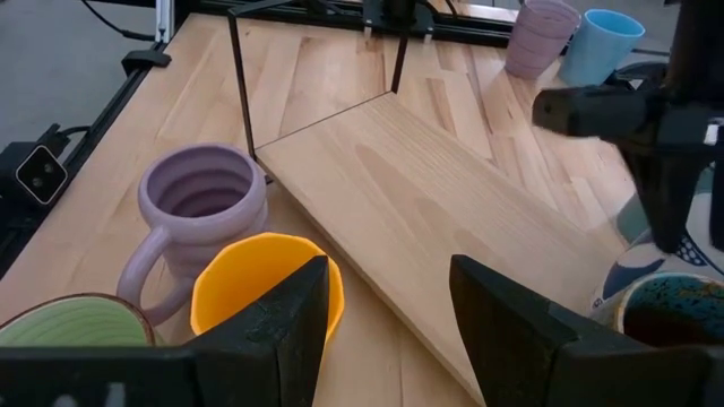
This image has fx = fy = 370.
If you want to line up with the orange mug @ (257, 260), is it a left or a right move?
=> left
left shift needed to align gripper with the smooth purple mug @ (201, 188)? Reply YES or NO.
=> YES
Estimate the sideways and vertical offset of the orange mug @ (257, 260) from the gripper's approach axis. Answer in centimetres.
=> 8.2 centimetres to the left and 6.9 centimetres down
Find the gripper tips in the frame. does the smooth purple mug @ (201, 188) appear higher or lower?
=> higher
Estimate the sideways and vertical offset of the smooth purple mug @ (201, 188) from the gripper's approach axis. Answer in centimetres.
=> 14.0 centimetres to the left and 3.5 centimetres down
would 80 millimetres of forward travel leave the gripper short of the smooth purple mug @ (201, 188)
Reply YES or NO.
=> YES
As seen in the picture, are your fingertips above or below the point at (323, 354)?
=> above
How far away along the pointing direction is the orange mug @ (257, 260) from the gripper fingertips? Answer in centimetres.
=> ~12.8 centimetres
